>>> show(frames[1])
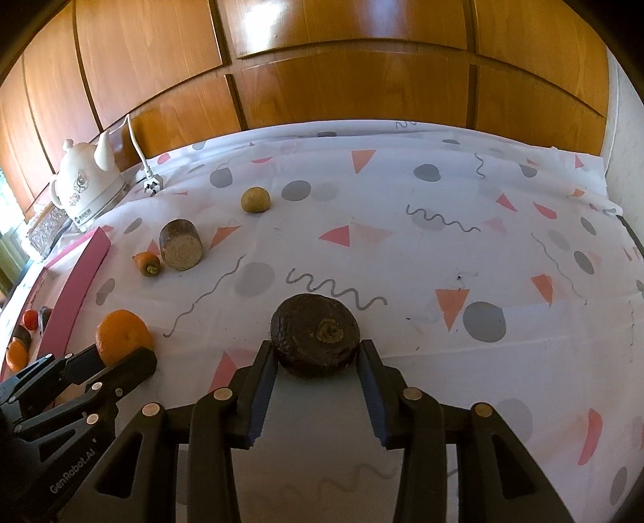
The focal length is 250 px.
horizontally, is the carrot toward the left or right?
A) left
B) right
A
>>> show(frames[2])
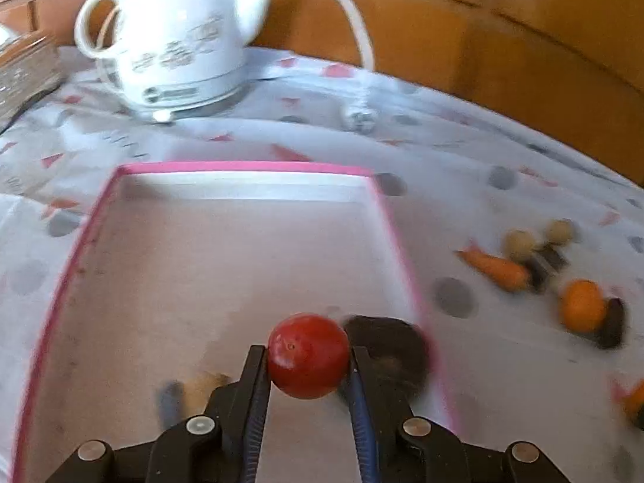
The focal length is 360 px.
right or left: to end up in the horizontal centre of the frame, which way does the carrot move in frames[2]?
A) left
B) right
A
